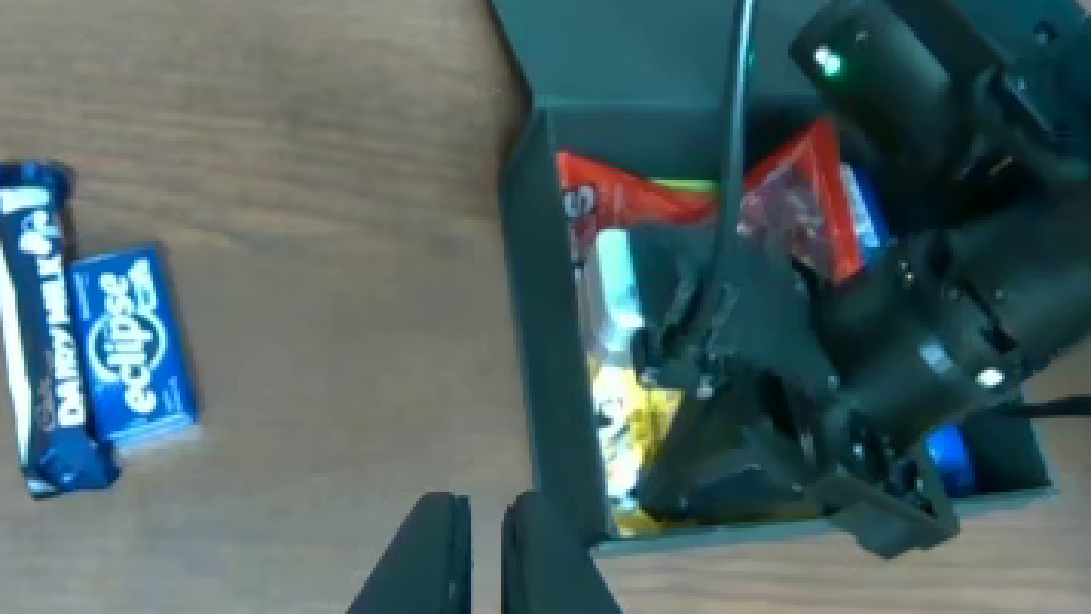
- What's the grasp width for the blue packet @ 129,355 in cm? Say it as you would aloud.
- four centimetres
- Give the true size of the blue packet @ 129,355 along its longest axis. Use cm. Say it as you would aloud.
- eight centimetres
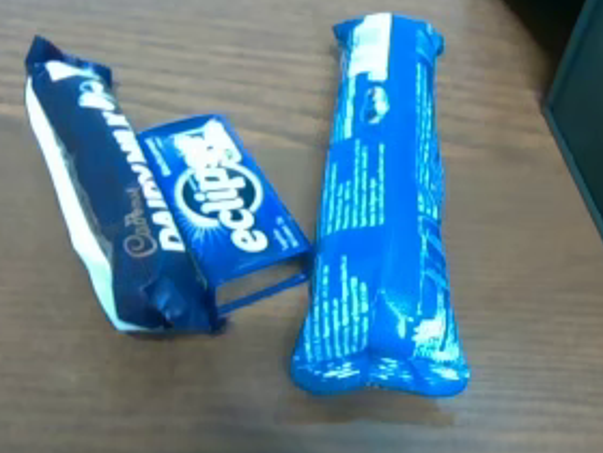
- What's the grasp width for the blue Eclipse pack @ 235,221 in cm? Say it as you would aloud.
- four centimetres
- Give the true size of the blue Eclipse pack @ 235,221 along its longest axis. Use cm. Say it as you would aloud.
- eight centimetres
